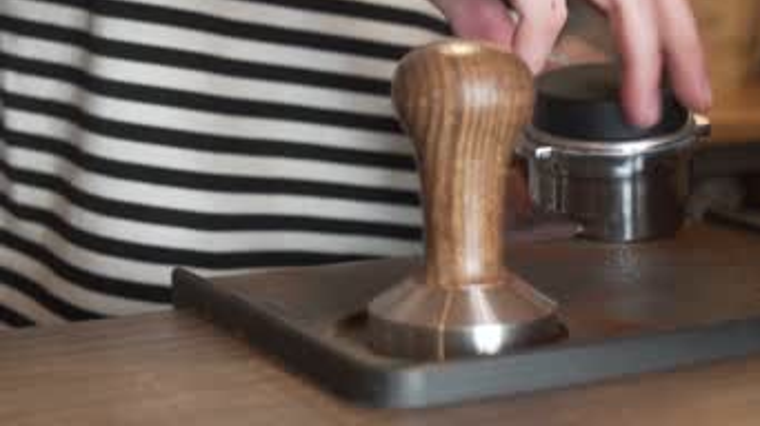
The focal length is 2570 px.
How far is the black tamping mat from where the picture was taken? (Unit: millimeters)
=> 798
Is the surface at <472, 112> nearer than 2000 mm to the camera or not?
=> Yes
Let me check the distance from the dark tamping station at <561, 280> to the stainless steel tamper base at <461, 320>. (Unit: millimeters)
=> 97
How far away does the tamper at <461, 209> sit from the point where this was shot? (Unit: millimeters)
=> 763
